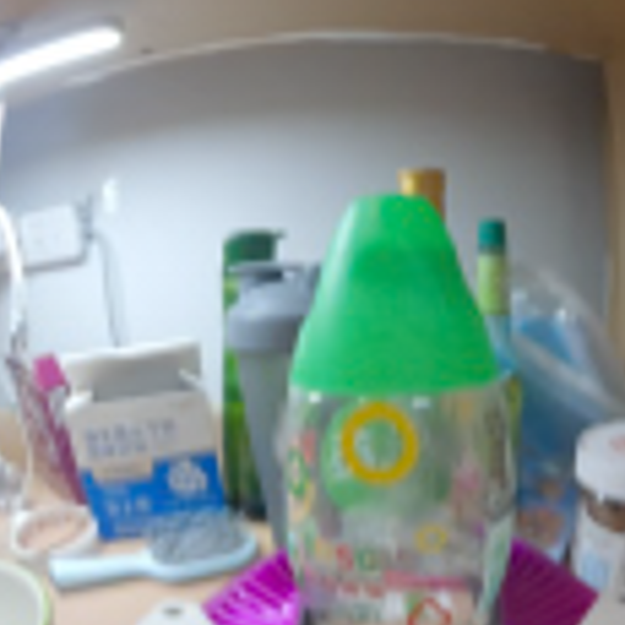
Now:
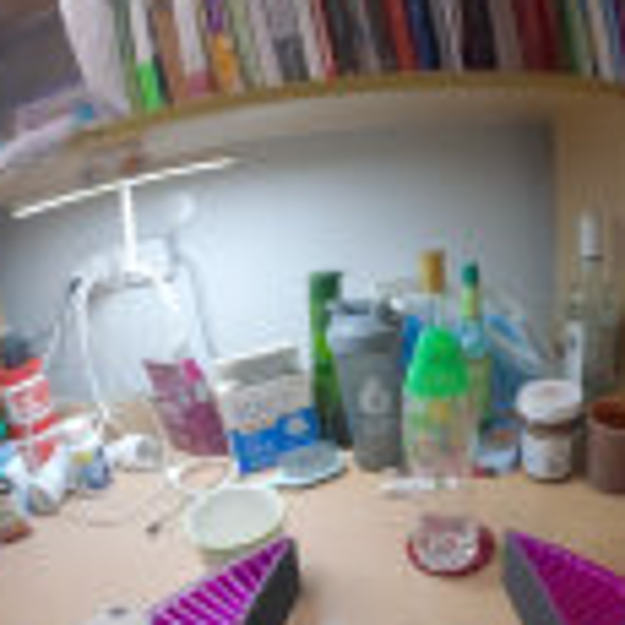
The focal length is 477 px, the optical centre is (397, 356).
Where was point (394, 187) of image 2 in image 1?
[382, 148]
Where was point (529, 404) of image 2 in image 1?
[598, 468]
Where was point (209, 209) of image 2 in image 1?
[133, 168]
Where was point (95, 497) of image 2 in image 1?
out of view
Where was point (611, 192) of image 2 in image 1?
out of view
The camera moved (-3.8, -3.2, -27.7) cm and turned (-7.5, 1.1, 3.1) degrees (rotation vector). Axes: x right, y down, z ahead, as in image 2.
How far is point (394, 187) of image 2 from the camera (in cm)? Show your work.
In image 1: (382, 148)
Lens distortion: too large to triangulate
Depth: about 78.4 cm
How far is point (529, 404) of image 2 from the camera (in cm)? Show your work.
In image 1: (598, 468)
Lens distortion: too large to triangulate
Depth: about 53.9 cm
